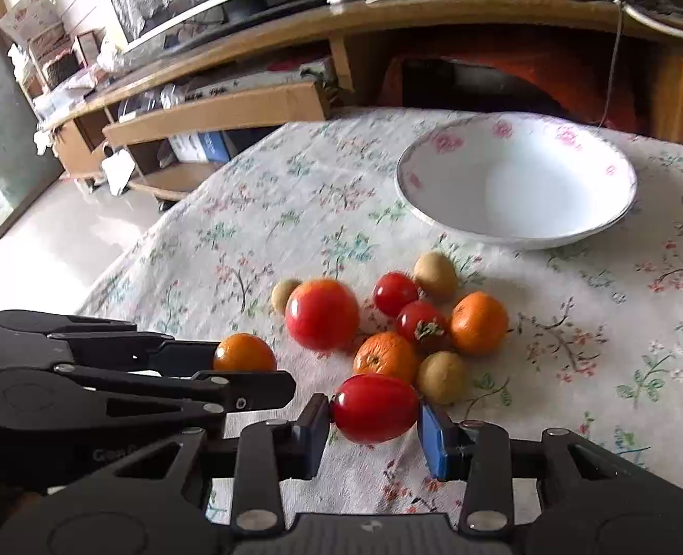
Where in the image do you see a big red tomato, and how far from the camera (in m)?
(322,312), 0.205 m

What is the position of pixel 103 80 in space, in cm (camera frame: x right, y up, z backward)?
(-77.7, 65.4, -98.1)

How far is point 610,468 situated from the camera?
5.9 cm

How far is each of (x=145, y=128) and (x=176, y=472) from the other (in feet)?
2.685

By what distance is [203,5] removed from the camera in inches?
26.00

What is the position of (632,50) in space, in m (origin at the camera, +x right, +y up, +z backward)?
(0.434, 0.369, -0.402)

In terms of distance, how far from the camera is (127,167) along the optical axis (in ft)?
3.092

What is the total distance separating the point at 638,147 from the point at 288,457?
39.0 centimetres

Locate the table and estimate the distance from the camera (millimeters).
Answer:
[657,317], 171 millimeters

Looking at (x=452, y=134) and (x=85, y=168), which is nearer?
(x=452, y=134)

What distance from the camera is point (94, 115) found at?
3.423 ft

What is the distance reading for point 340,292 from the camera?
21.1 cm

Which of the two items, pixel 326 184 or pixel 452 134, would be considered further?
pixel 326 184

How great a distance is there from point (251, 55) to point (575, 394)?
70.8 centimetres

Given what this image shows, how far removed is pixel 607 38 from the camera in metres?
0.396

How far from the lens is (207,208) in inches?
14.76

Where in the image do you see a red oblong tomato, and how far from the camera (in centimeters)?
[376, 409], 12.5 centimeters

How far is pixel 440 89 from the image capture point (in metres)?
0.474

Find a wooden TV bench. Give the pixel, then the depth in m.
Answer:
[421, 12], 0.341 m

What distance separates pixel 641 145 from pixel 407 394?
0.350m
